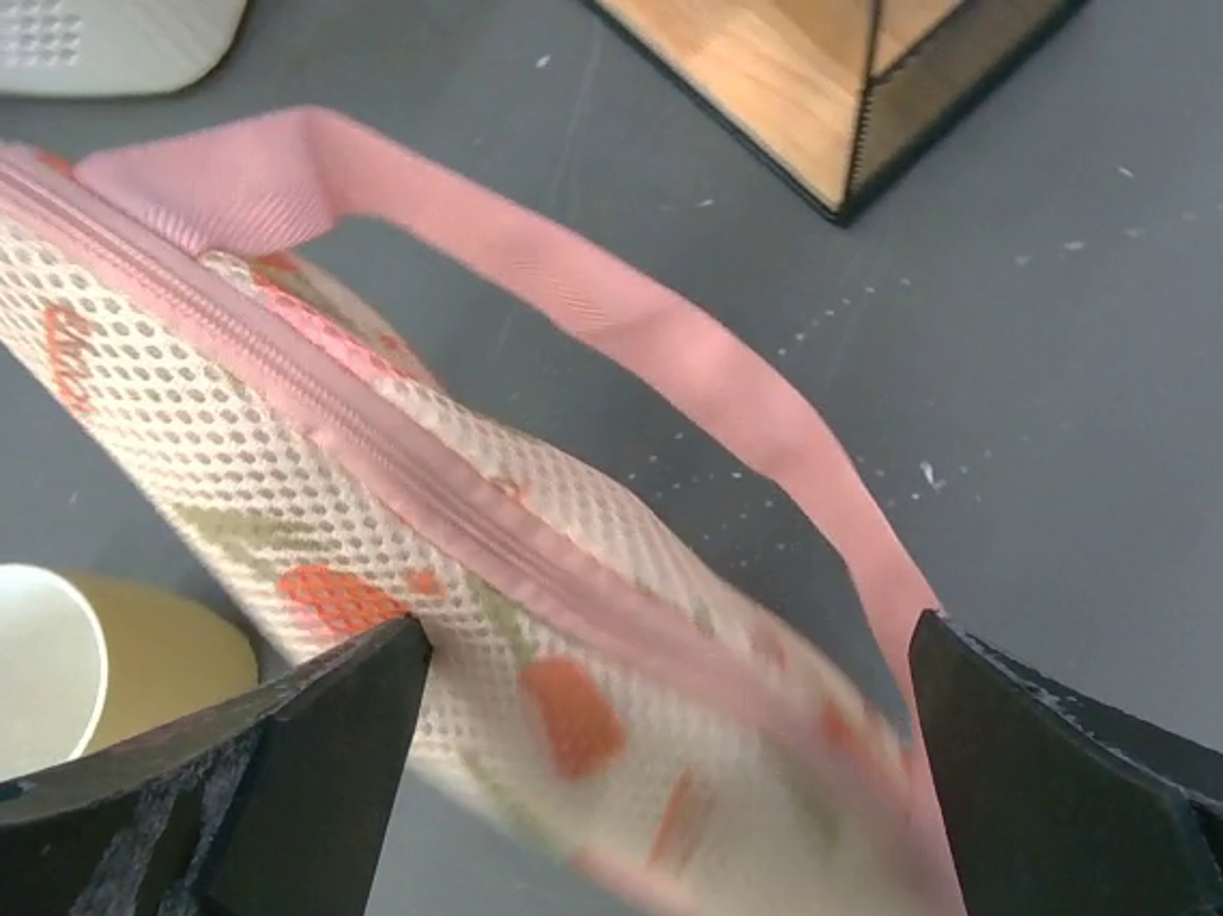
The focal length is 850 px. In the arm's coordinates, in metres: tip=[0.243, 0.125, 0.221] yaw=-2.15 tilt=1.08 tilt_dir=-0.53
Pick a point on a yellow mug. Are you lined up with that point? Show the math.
Yellow mug: pixel (108, 661)
Where the gripper would land if lowered straight down: (666, 637)
Error right in the picture ≈ -0.198 m
Error up in the picture ≈ 0.001 m
Picture right, in the arm's axes = (cos(yaw), sin(yaw)) = (cos(-2.15), sin(-2.15)) = (-0.547, -0.837)
Picture up, in the arm's axes = (-sin(yaw), cos(yaw)) = (0.837, -0.547)
Move = error right × picture right + error up × picture up = -0.198 × (-0.547, -0.837) + 0.001 × (0.837, -0.547) = (0.109, 0.165) m
Target = tip + move = (0.243, 0.125) + (0.109, 0.165) = (0.352, 0.290) m
Length of the move = √(0.109² + 0.165²) = 0.198 m
Lined up (within 0.02 m)? 0.198 ≥ 0.02, so no
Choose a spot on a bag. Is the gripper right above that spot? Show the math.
Bag: pixel (624, 710)
Where the gripper would land if lowered straight down: (666, 637)
Error right in the picture ≈ -0.007 m
Error up in the picture ≈ -0.013 m
Picture right, in the arm's axes = (cos(yaw), sin(yaw)) = (cos(-2.15), sin(-2.15)) = (-0.547, -0.837)
Picture up, in the arm's axes = (-sin(yaw), cos(yaw)) = (0.837, -0.547)
Move = error right × picture right + error up × picture up = -0.007 × (-0.547, -0.837) + (-0.013) × (0.837, -0.547) = (-0.007, 0.013) m
Target = tip + move = (0.243, 0.125) + (-0.007, 0.013) = (0.236, 0.138) m
Length of the move = √((-0.007)² + 0.013²) = 0.015 m
Lined up (within 0.02 m)? 0.015 < 0.02, so yes
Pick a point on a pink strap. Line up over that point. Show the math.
Pink strap: pixel (250, 188)
Where the gripper would land if lowered straight down: (666, 637)
Error right in the picture ≈ -0.067 m
Error up in the picture ≈ 0.072 m
Picture right, in the arm's axes = (cos(yaw), sin(yaw)) = (cos(-2.15), sin(-2.15)) = (-0.547, -0.837)
Picture up, in the arm's axes = (-sin(yaw), cos(yaw)) = (0.837, -0.547)
Move = error right × picture right + error up × picture up = -0.067 × (-0.547, -0.837) + 0.072 × (0.837, -0.547) = (0.097, 0.017) m
Target = tip + move = (0.243, 0.125) + (0.097, 0.017) = (0.340, 0.142) m
Length of the move = √(0.097² + 0.017²) = 0.098 m
Already lined up (within 0.02 m)? 0.098 ≥ 0.02, so no
